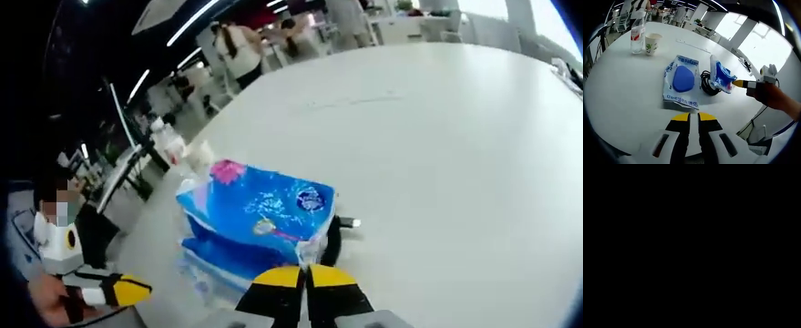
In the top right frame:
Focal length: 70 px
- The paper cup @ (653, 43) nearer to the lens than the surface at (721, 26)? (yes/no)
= yes
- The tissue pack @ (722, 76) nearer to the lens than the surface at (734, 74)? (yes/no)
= yes
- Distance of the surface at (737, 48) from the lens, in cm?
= 231.1
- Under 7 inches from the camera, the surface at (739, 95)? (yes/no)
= no
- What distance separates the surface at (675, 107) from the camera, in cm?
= 17.9
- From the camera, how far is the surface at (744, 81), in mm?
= 199
